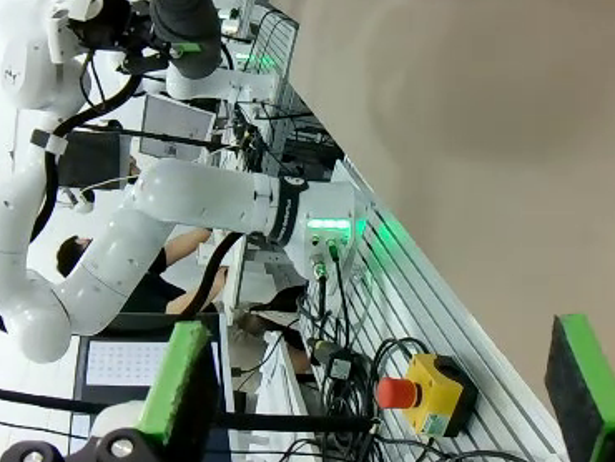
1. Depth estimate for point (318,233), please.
Maybe 43 inches.
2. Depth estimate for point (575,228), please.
Maybe 13 inches.
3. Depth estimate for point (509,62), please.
Maybe 17 inches.
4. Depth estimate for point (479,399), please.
Maybe 26 inches.
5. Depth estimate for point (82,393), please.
Maybe 49 inches.
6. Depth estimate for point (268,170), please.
Maybe 88 inches.
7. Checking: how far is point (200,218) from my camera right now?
41 inches from the camera.
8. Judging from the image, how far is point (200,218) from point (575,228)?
roughly 31 inches
